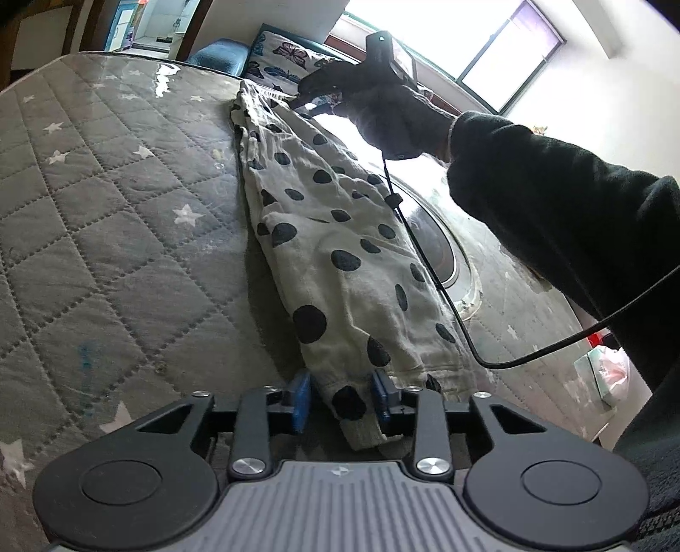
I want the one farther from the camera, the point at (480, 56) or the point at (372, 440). The point at (480, 56).
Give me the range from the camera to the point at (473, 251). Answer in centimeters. 44.9 cm.
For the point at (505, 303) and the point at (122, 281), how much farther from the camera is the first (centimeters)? 24.7 cm.
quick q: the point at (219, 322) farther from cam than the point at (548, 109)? Nope.
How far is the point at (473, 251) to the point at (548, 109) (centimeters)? 286.5 cm.
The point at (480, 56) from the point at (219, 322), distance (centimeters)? 325.4 cm.
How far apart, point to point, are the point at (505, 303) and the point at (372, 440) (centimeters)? 33.2 cm.
